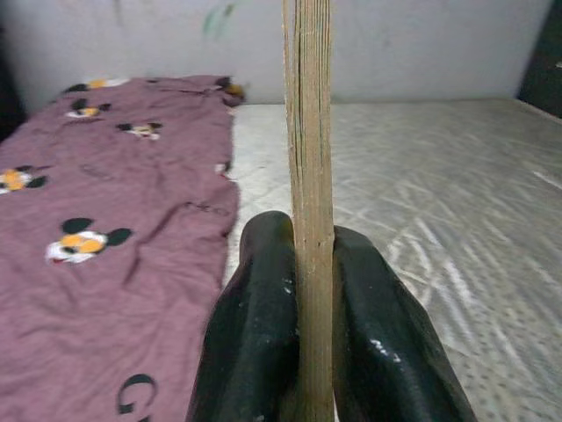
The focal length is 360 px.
The estimated depth of the spot at 189,105 from the camera is 114.9cm.
Along the camera's viewing axis, the spot at 365,281 is 6.8cm out.
Comparing how far the spot at 475,346 and the upright book seen at 307,132 are from the camera, the nearer is the upright book seen at 307,132.
